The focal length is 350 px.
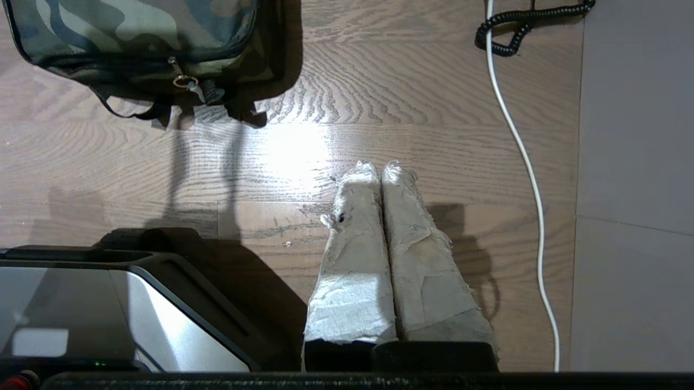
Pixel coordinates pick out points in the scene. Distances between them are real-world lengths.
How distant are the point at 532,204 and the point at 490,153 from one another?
0.372 feet

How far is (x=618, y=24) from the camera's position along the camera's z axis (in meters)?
0.497

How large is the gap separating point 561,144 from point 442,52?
0.255 meters

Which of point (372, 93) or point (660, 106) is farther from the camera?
point (372, 93)

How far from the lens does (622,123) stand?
0.489 m

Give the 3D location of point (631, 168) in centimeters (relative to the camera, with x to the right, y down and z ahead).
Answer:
(38.6, -4.0, 47.4)

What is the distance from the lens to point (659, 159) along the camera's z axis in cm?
42.8

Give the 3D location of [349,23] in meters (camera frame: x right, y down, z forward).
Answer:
(0.001, -0.292, 0.585)

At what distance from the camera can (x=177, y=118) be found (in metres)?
0.597

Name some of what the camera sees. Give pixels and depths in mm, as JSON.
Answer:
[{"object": "bag", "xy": [135, 32], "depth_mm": 421}]

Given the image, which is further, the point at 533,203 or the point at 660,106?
the point at 533,203

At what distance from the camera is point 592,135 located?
55.2 centimetres

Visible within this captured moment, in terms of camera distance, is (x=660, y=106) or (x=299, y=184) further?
(x=299, y=184)

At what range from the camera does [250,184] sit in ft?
1.972

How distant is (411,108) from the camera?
0.590m

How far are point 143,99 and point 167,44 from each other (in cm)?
16.4

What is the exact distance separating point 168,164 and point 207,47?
0.257 m

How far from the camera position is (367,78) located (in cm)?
58.9
